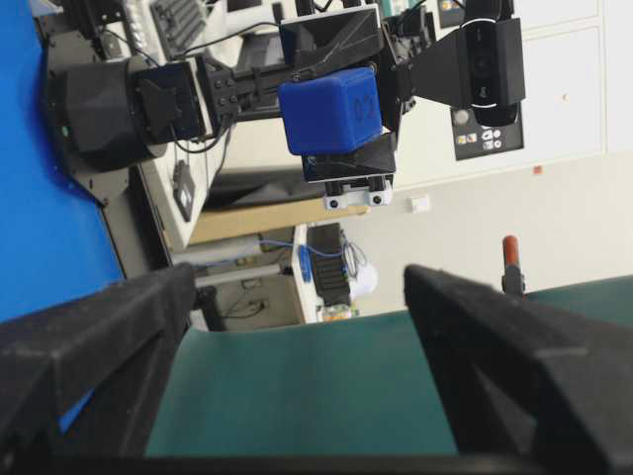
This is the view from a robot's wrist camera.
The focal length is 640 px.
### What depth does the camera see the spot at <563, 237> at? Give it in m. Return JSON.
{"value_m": 2.79}

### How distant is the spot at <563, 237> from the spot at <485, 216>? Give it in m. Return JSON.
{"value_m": 0.36}

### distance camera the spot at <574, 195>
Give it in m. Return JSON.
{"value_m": 2.71}

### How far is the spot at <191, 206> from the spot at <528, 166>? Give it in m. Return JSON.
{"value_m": 1.66}

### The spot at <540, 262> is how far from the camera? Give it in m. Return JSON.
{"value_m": 2.84}

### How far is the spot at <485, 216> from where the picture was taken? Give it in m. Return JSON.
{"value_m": 2.76}

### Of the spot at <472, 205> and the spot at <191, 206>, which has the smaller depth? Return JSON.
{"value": "spot at <191, 206>"}

